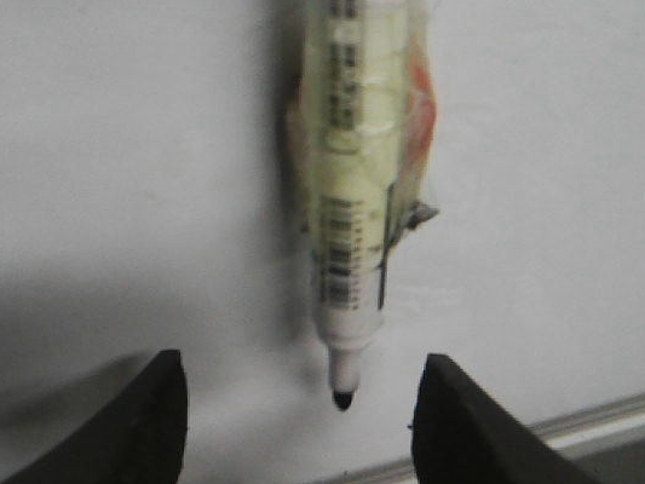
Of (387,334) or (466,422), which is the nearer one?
(466,422)

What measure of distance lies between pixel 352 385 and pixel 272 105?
2.45 inches

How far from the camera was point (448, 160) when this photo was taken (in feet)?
0.429

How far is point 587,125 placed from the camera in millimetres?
135

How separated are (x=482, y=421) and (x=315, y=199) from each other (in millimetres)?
44

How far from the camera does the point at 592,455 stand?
0.209 m

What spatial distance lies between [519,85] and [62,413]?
129 millimetres

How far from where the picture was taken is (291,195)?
0.126m

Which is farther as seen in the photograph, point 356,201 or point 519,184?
point 519,184

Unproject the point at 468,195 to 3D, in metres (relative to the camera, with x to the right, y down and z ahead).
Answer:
(0.034, -0.011, 0.138)

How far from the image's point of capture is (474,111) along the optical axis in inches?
4.95

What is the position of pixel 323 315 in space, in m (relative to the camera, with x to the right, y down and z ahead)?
(0.000, 0.014, 0.118)

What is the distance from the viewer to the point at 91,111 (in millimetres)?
106

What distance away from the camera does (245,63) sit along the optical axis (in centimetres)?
10.8

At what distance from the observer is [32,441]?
0.488ft

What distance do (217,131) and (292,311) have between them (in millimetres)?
51

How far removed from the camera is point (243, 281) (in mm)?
136

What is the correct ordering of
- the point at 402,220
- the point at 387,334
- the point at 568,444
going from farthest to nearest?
the point at 568,444 → the point at 387,334 → the point at 402,220

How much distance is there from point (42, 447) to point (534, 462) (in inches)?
4.85

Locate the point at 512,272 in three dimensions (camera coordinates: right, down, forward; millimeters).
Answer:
(49, 8, 157)

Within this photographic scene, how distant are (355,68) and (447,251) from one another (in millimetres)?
70

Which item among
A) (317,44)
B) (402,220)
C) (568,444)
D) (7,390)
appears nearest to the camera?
(317,44)

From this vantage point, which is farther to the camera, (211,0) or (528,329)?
(528,329)
